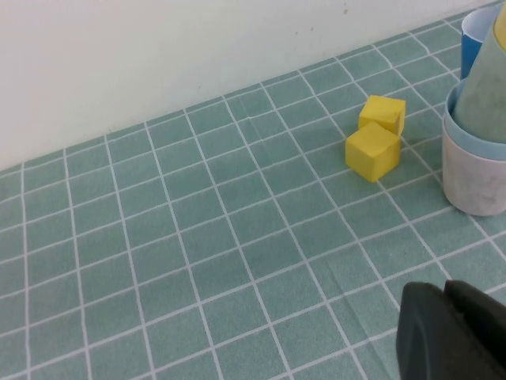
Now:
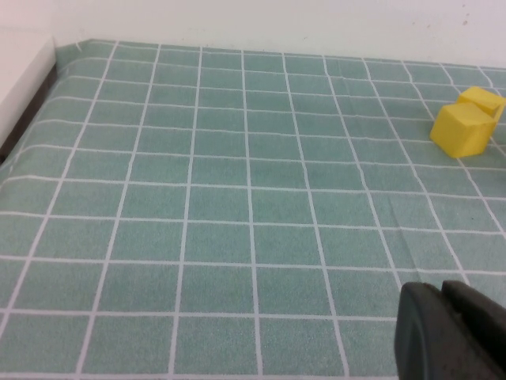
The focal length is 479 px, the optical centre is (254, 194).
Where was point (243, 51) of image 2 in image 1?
[146, 124]
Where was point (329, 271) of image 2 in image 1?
[295, 375]
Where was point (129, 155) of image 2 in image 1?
[78, 312]
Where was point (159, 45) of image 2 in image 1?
[63, 151]
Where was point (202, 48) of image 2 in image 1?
[106, 137]
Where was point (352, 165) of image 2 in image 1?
[284, 233]
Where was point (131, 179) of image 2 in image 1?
[89, 342]
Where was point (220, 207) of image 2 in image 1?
[180, 340]
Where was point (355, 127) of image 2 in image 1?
[276, 181]
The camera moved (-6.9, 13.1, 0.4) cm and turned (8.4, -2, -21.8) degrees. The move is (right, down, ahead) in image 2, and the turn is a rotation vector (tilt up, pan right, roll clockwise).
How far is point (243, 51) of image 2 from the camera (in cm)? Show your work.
Same point in image 1: (146, 124)
Lens distortion: small
Without the rotation = (146, 124) rotated by (-8.4, 2, 21.8) degrees = (184, 162)
Parallax in y = 162 − 51 = 111 px
Pixels from centre = 162 − 194 = -32 px
Depth = (focal length × move down − pixels from centre × move ahead) / parallax = (479 × 13.1 − (-32) × 0.4) / 111 = (6274.9 − (-12.8)) / 111 = 6287.7 / 111 = 56.6 cm
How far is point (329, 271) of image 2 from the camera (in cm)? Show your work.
Same point in image 1: (295, 375)
Lens distortion: small
Without the rotation = (295, 375) rotated by (-8.4, 2, 21.8) degrees = (226, 465)
Parallax in y = 465 − 271 = 194 px
Pixels from centre = 465 − 194 = 271 px
Depth = (focal length × move down − pixels from centre × move ahead) / parallax = (479 × 13.1 − 271 × 0.4) / 194 = (6274.9 − 108.4) / 194 = 6166.5 / 194 = 31.8 cm
